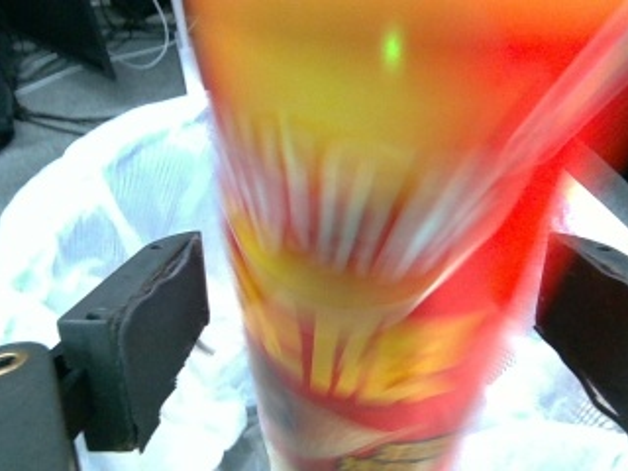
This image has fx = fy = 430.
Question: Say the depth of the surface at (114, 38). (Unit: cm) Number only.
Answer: 189.1

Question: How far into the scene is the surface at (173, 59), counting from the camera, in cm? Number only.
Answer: 180.4

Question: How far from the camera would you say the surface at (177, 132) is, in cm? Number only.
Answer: 21.6

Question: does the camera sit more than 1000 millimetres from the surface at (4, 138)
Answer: Yes

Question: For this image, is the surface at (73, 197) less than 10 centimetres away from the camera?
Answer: No

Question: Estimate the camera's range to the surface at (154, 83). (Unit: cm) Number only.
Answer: 170.3

